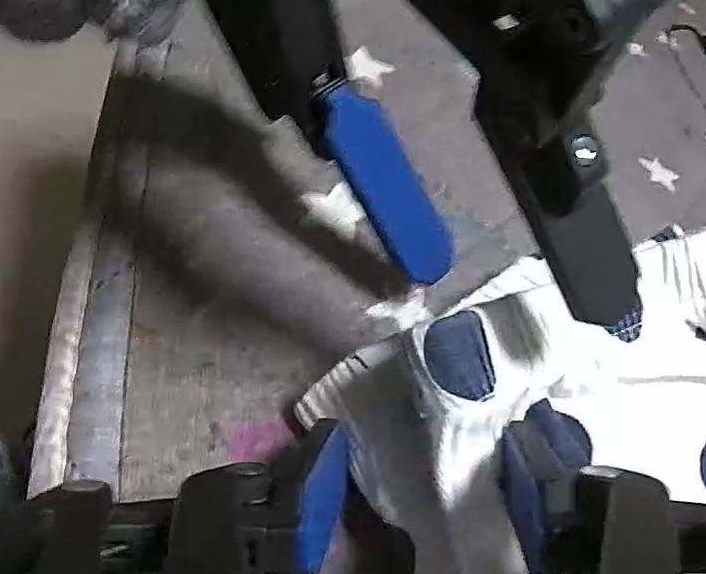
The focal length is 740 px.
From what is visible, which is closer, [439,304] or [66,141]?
[439,304]

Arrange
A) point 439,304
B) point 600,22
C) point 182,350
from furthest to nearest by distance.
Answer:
1. point 439,304
2. point 182,350
3. point 600,22

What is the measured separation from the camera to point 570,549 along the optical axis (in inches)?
3.66

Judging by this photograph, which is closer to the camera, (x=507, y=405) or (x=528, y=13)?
(x=528, y=13)

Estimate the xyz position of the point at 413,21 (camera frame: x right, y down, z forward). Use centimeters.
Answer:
(2.9, -13.1, 35.3)

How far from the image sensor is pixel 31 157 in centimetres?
115.1

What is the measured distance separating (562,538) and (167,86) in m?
0.218

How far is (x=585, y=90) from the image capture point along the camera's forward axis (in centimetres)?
11.1

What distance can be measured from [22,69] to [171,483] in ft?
4.363

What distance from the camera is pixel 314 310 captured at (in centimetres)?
21.7

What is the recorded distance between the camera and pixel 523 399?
0.171 m

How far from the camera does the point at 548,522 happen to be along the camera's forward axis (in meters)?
0.094

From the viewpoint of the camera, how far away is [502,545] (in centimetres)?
14.4

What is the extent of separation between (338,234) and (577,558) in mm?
160

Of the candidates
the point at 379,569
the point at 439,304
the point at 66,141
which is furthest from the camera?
the point at 66,141

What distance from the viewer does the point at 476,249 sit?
0.844 ft

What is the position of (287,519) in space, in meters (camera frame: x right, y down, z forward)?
(-0.009, 0.032, 0.098)

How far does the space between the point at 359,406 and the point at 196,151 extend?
0.113 m

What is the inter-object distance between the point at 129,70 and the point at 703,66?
42.4 cm

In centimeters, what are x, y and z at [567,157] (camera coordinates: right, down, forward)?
(3.7, -2.2, 12.4)

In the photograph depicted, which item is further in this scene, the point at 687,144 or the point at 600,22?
the point at 687,144

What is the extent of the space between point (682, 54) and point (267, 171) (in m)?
0.388

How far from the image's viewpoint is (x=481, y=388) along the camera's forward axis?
0.168 metres
